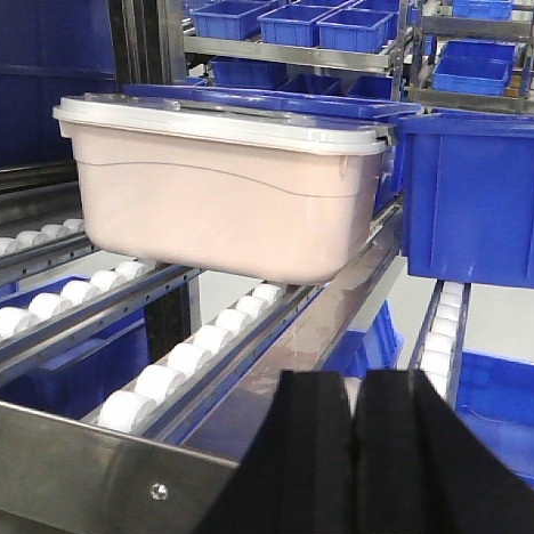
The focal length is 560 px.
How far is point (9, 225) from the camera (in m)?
0.665
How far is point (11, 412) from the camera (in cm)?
27.3
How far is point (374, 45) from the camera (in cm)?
249.6
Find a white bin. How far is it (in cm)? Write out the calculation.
Pixel: (263, 194)
Endpoints: (79, 170), (371, 209)
Size in the image = √((371 - 79)² + (209 - 170)²) = 295 px
Real size ≈ 28.5 cm
Depth = focal length × real size / size in the image = 560 × 28.5 / 295 = 54.1 cm
